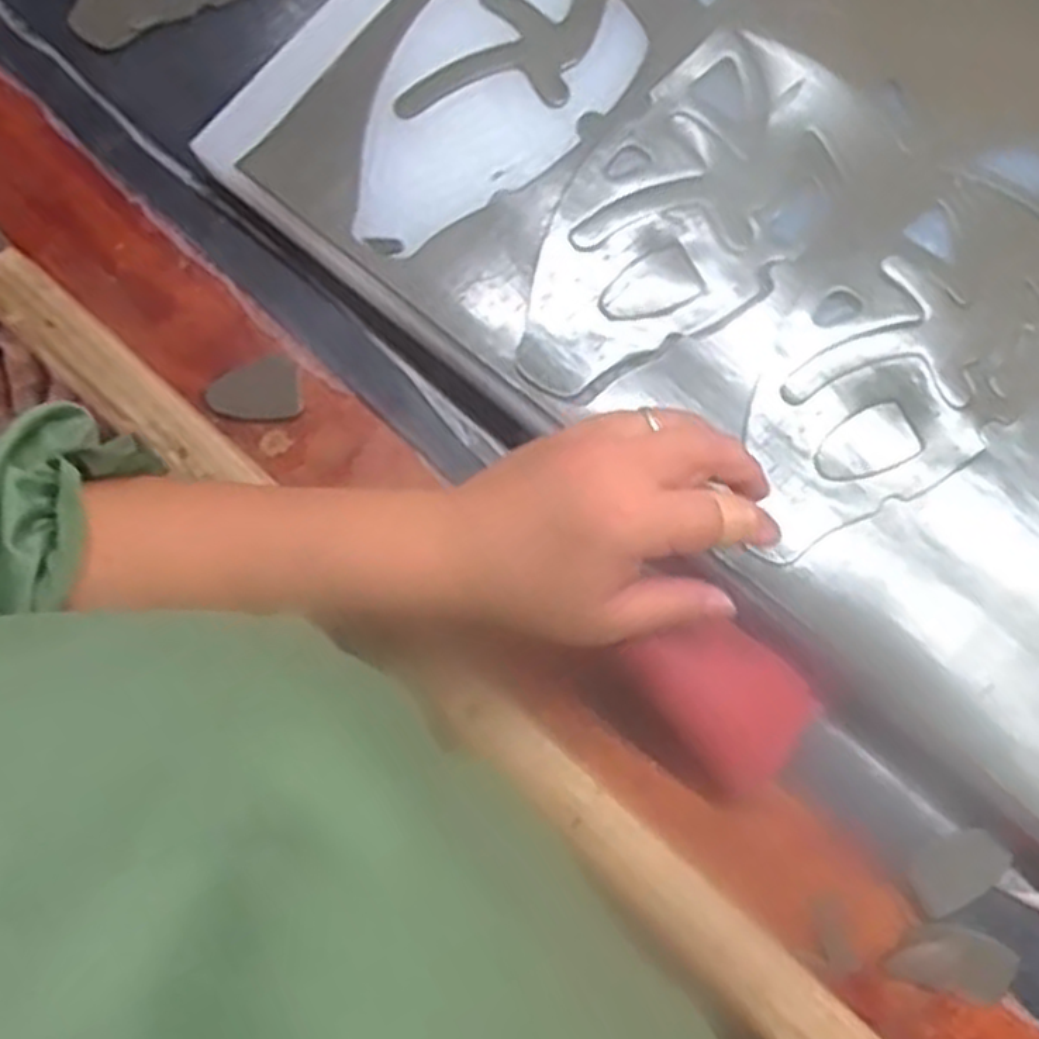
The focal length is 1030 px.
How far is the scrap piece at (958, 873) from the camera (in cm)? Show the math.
Edges: (917, 902), (1008, 850)
Real size ≈ 4.5 cm
Size in the image = √((1008 − 917)² + (902 − 850)²) = 105 px
Distance = focal length × real size ÷ size in the image = 1030 × 4.5 ÷ 105 = 44.1 cm
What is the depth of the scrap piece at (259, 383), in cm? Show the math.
Edges: (203, 392), (301, 392)
Real size ≈ 4.9 cm
Size in the image = 301 − 203 = 98 px
Distance = focal length × real size ÷ size in the image = 1030 × 4.9 ÷ 98 = 51.5 cm
